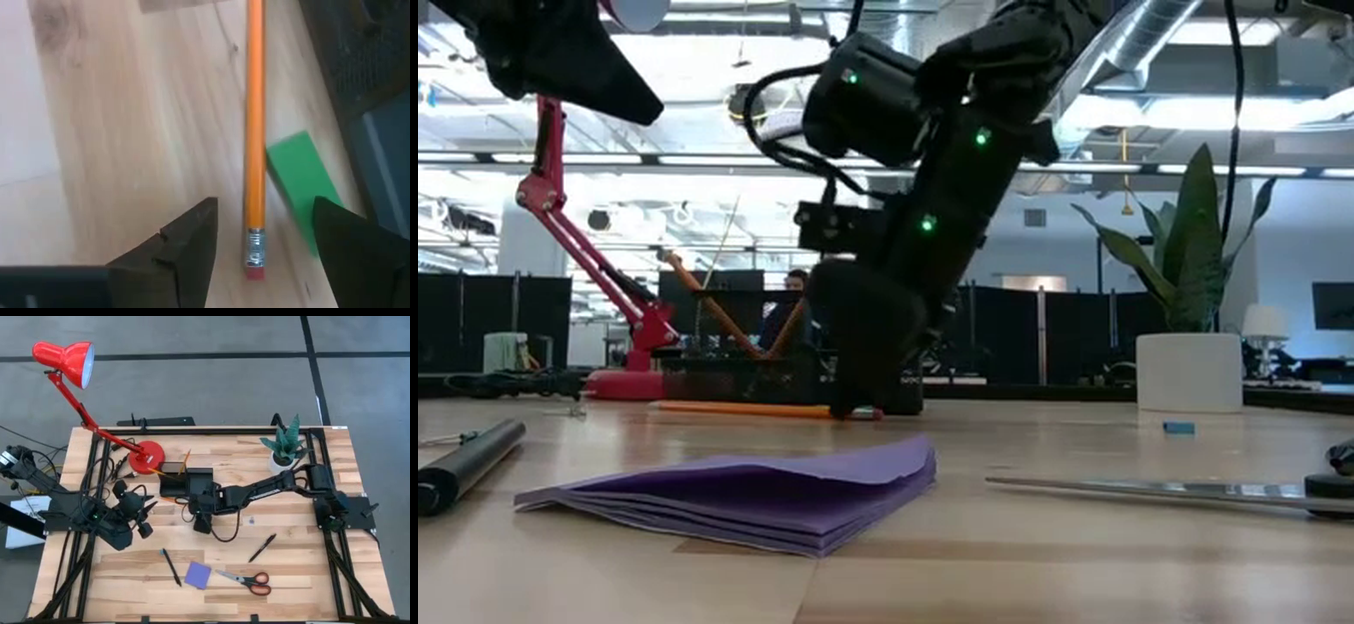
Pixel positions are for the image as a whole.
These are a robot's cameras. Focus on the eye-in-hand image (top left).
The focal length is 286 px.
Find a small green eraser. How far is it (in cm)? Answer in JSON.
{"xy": [298, 186], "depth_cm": 11.4}
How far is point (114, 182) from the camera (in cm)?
10.9
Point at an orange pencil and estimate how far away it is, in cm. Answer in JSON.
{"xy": [254, 132], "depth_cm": 11.6}
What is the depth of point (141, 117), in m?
0.114
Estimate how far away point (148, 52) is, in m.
0.119
